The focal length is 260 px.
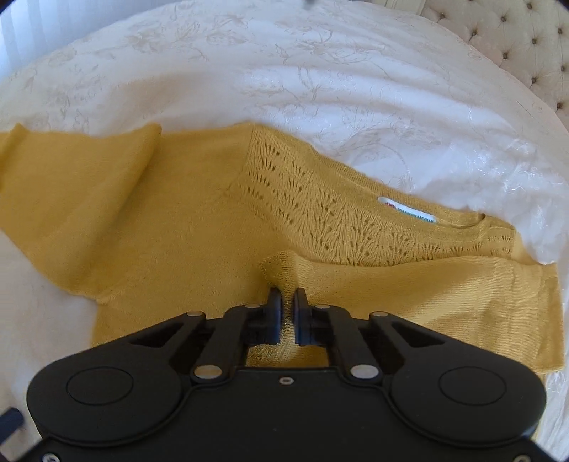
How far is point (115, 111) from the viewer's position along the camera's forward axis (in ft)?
0.662

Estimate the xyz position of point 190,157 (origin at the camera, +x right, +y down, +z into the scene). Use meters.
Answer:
(-0.075, -0.058, 0.188)

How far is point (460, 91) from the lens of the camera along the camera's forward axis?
35.2cm

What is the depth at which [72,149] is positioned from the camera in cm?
17.6

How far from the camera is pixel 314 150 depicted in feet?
0.709

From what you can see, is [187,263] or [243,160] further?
[243,160]

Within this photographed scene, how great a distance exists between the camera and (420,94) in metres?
0.305

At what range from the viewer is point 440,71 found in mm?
399

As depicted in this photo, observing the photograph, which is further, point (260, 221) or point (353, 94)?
point (353, 94)

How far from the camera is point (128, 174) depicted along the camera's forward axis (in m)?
0.158

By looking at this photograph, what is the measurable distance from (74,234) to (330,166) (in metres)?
0.197

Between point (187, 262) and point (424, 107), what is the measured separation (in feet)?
1.088

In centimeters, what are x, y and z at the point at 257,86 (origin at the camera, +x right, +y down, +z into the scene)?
(-3.2, -15.4, 24.6)

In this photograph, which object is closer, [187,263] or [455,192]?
[187,263]

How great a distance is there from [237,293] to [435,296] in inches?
5.37

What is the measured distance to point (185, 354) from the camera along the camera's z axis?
0.067 metres

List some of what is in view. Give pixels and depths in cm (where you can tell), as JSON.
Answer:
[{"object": "yellow knit sweater", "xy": [171, 227], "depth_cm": 16.2}, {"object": "tufted headboard", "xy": [526, 39]}]

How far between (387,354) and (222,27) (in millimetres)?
463
